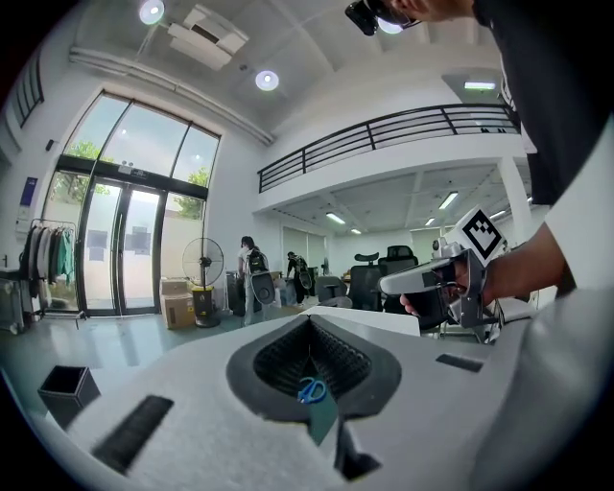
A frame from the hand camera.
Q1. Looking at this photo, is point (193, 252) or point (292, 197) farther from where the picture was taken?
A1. point (292, 197)

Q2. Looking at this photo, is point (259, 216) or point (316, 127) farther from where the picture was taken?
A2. point (259, 216)

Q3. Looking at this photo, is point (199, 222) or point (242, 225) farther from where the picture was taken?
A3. point (242, 225)

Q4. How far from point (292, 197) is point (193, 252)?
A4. 240 centimeters

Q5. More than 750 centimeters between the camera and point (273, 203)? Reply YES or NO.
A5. NO

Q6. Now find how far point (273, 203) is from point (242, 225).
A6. 107 centimeters

